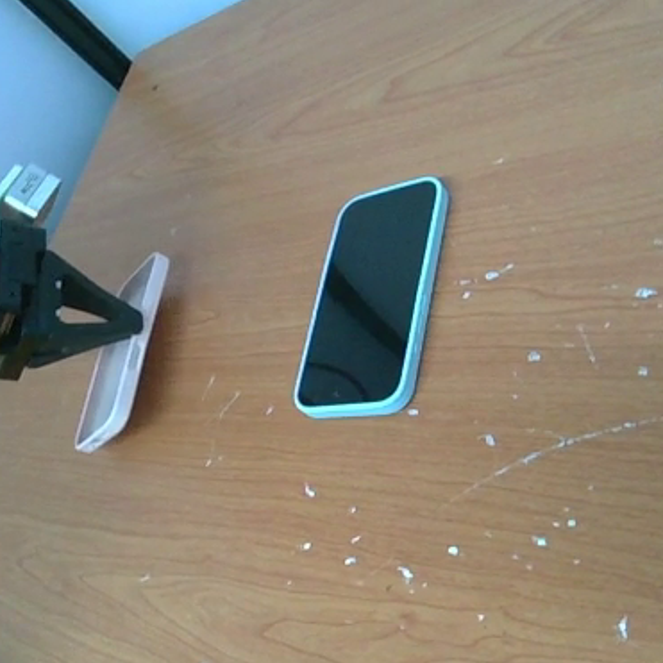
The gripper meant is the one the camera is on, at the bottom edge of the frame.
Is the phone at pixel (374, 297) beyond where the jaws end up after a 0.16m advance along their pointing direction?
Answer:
Yes.
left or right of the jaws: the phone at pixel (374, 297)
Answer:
Should be right.
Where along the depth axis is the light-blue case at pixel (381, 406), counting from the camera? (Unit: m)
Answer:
Somewhere near 0.369m.
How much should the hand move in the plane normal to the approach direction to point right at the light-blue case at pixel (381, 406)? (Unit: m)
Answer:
Move the gripper 0.030m to the right and 0.092m down.
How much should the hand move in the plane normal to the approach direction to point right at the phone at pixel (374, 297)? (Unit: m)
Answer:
In the end effector's frame, pointing the fingers straight at the phone at pixel (374, 297) calls for a shift of 0.028m to the right and 0.051m down.
